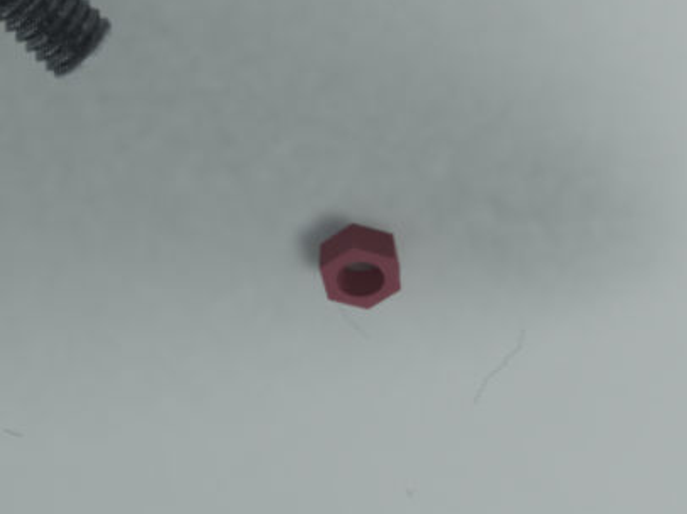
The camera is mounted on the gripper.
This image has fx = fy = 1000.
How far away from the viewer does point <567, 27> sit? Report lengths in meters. 0.110 m, roughly.
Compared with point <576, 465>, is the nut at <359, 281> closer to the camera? Yes.
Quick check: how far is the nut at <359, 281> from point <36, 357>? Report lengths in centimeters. Roughly 5.0 cm.
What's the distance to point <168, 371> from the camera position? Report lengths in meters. 0.148 m, roughly.
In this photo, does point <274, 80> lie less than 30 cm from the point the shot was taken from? Yes.
